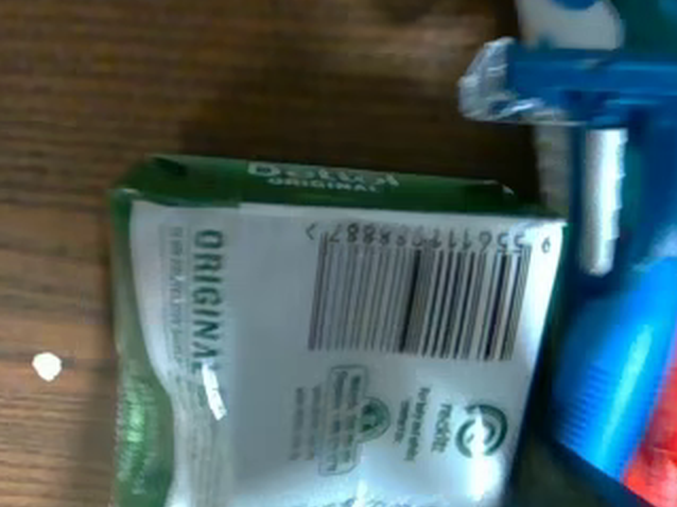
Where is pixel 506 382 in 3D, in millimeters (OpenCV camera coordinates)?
(21, 16, 94)

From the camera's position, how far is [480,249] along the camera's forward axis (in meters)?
0.089

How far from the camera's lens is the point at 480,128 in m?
0.110

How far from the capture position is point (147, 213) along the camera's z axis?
0.078 m

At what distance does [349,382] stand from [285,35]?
0.051 meters

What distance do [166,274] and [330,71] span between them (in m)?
0.043

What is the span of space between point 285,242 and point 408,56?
0.040m

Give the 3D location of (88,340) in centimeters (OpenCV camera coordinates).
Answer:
(-4.3, 1.5, 11.2)

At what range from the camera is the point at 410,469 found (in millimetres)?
95

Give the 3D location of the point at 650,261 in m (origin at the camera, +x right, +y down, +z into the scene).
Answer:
(0.036, 0.001, 0.091)

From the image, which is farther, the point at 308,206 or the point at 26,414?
the point at 26,414

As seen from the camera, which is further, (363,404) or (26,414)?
(26,414)

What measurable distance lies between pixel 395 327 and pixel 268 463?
0.079 feet

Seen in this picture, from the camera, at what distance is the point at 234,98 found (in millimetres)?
103

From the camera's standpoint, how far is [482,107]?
9.2cm

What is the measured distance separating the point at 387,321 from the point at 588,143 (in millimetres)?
34

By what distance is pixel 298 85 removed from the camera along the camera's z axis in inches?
4.11

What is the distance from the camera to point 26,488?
120mm

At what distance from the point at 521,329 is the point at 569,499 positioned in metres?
0.020

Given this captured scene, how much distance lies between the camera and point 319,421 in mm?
90
